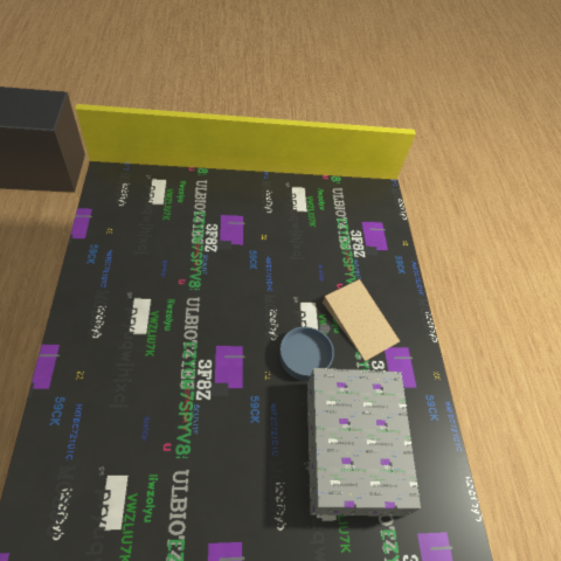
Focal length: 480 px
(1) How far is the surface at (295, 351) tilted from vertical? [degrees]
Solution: 90
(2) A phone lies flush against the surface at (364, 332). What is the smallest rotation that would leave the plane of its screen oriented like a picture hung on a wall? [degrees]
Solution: 80
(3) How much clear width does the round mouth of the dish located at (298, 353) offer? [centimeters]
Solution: 11.0
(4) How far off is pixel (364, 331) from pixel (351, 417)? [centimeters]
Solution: 24.4
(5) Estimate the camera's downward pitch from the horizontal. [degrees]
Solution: 55
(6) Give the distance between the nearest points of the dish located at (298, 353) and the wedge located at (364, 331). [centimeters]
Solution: 5.5
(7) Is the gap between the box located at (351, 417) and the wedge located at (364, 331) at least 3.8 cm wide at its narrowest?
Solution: Yep.
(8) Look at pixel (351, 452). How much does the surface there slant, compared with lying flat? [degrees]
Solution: 0
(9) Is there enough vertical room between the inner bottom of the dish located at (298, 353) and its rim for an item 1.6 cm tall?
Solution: Yep.
